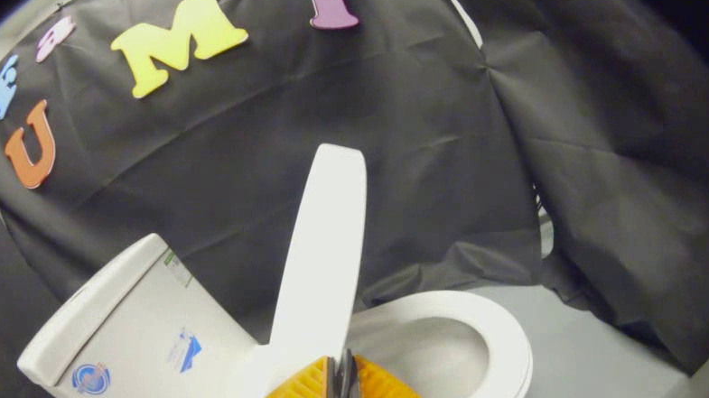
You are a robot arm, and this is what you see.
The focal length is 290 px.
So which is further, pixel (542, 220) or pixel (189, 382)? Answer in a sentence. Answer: Between pixel (189, 382) and pixel (542, 220), the one that lies farther from the camera is pixel (542, 220).
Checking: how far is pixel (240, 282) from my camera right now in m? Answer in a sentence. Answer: Pixel (240, 282) is at a depth of 0.988 meters.
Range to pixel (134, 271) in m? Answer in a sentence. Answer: Pixel (134, 271) has a depth from the camera of 0.327 meters.
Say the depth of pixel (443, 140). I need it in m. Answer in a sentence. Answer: The camera is separated from pixel (443, 140) by 0.926 meters.
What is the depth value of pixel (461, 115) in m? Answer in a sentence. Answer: The distance from the camera to pixel (461, 115) is 0.890 meters.
